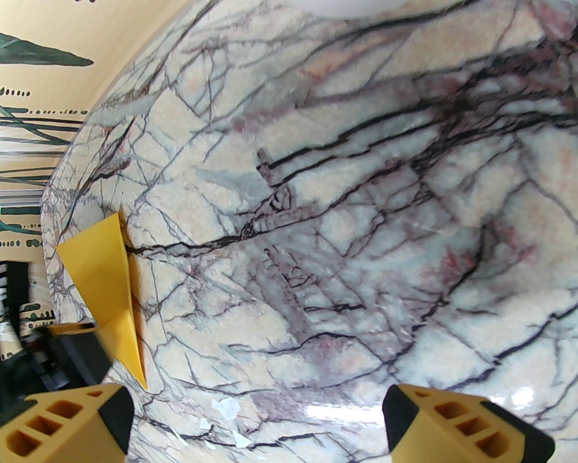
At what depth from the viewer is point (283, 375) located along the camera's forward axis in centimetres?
18.7

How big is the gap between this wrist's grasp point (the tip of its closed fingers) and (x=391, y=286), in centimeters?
8.6

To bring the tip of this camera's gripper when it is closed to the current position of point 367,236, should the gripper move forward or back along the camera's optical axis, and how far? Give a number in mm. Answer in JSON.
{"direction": "forward", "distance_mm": 60}

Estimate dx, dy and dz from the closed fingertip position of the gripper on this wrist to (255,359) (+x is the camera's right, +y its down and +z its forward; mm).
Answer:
(-7, 39, 112)

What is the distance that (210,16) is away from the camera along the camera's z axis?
0.211m

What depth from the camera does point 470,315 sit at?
11.7cm

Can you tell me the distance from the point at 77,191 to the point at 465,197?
0.473 meters

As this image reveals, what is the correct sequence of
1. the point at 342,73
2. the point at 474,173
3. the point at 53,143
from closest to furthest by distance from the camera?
1. the point at 474,173
2. the point at 342,73
3. the point at 53,143

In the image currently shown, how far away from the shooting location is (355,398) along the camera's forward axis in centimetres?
15.6

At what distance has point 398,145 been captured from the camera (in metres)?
0.136

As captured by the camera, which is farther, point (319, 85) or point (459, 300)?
point (319, 85)

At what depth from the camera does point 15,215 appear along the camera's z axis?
1.951ft

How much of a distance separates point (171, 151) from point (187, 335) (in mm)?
157

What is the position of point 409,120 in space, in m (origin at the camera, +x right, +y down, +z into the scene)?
(0.074, -0.057, 0.131)

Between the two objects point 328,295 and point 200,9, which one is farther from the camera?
point 200,9

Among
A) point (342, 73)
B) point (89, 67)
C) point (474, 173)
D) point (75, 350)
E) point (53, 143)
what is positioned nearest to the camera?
point (474, 173)

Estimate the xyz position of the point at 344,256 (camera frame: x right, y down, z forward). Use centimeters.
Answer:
(4.4, 1.2, 15.9)

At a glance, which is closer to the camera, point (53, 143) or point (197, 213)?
point (197, 213)

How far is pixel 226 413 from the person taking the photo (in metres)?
0.225

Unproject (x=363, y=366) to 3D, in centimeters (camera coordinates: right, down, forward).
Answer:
(5.8, 7.5, 15.3)

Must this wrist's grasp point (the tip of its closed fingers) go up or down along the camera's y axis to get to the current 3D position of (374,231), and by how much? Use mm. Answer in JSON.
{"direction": "up", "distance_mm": 50}

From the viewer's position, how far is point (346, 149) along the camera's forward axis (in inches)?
6.04

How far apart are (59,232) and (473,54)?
0.627 m

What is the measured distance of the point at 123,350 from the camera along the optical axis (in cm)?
30.7

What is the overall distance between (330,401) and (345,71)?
19.8cm

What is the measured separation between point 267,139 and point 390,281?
4.41 inches

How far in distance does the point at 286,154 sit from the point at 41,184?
73.2cm
